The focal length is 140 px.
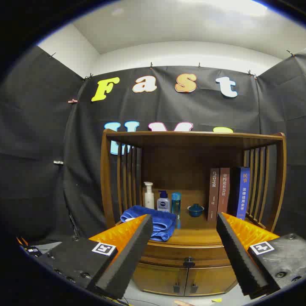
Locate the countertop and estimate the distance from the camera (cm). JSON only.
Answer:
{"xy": [199, 236], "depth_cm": 36.7}

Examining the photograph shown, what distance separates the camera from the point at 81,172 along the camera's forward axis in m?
1.161

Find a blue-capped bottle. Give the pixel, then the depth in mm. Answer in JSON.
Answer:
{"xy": [163, 201], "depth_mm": 578}

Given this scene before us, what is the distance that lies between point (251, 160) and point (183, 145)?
0.309m

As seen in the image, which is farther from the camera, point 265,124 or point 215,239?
point 265,124

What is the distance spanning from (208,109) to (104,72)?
1360 millimetres

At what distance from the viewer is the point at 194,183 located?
65.3 cm

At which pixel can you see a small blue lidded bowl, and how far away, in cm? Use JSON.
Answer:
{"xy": [195, 209], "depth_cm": 52.8}

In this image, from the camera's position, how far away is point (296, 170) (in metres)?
0.528

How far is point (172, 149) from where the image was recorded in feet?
2.308

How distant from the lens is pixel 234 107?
101.8 centimetres

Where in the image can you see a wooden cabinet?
(192, 144)

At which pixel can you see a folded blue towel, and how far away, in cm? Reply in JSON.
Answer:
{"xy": [158, 221], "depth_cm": 40.9}

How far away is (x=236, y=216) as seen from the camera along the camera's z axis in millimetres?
421

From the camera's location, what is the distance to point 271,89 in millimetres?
819

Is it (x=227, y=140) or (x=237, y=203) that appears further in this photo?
(x=237, y=203)

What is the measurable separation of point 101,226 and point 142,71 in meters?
1.848

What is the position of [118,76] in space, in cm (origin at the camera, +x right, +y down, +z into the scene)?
(-44.5, -96.5, 130.9)

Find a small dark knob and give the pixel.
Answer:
[188, 262]

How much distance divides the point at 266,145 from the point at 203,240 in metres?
0.440

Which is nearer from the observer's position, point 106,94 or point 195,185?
point 195,185

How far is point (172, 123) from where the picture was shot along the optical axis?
1.117m

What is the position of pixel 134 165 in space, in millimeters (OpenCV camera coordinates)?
(-85, 67, 640)
